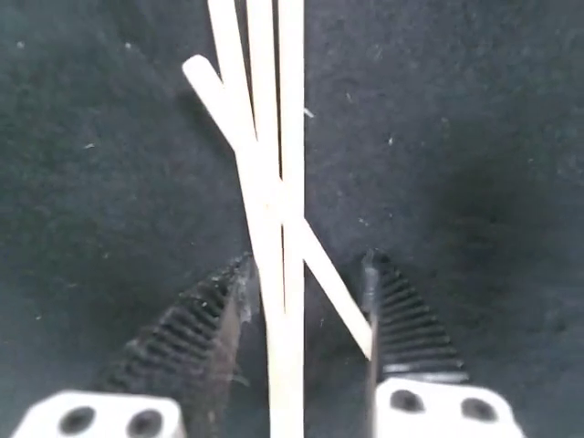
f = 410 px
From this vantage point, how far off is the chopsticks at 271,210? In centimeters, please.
11.4 cm
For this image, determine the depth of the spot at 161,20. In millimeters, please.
103 mm
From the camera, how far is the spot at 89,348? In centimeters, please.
13.4 cm
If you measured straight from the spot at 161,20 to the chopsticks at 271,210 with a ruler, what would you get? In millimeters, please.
55 mm
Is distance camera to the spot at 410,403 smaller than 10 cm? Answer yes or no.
Yes
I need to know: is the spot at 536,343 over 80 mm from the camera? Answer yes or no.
Yes
